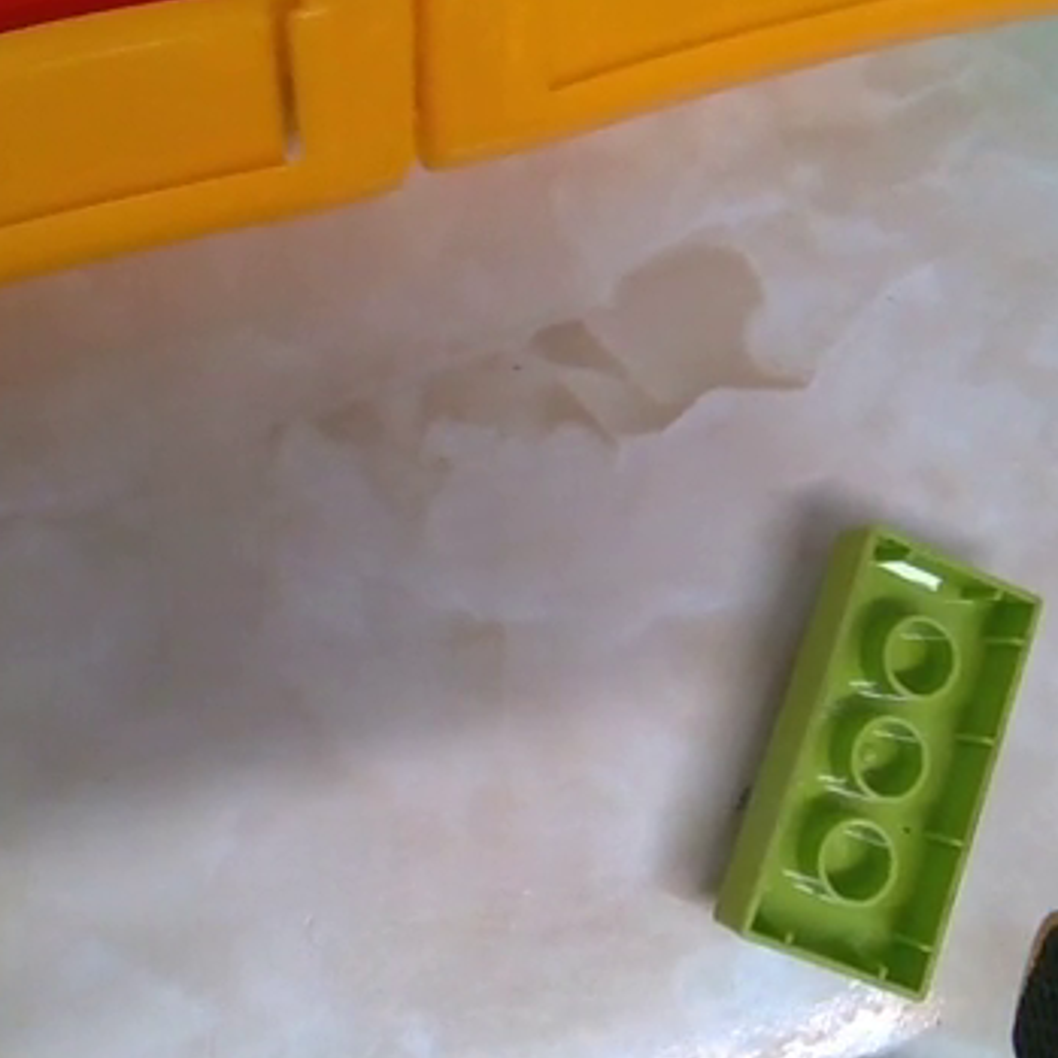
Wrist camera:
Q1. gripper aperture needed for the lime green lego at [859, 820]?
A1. Approximately 0.033 m

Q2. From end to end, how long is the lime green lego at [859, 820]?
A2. Approximately 0.063 m

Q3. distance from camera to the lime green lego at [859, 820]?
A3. Approximately 0.174 m

